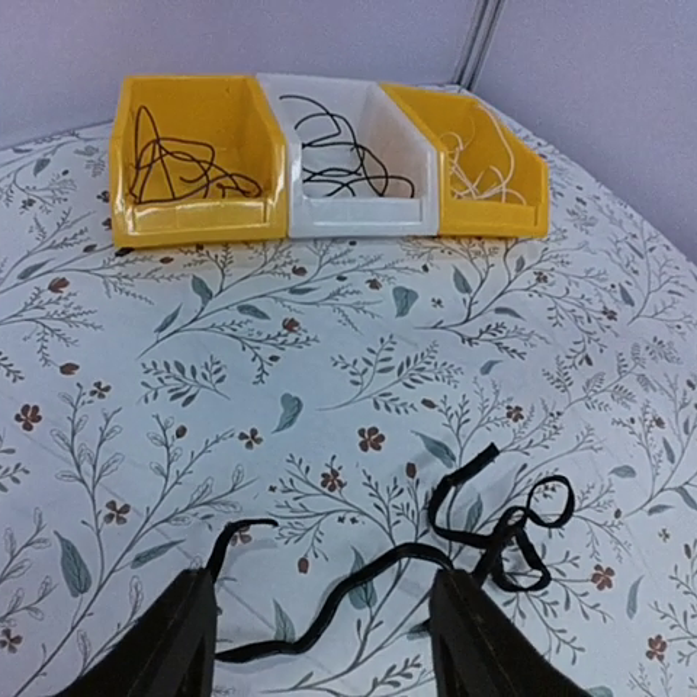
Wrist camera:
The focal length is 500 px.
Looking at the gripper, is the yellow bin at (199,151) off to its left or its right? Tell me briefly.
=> Left!
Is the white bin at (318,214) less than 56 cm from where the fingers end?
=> Yes.
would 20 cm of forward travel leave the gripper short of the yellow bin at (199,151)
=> Yes.
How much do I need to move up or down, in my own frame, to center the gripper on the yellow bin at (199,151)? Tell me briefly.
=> Just 6.3 cm up.
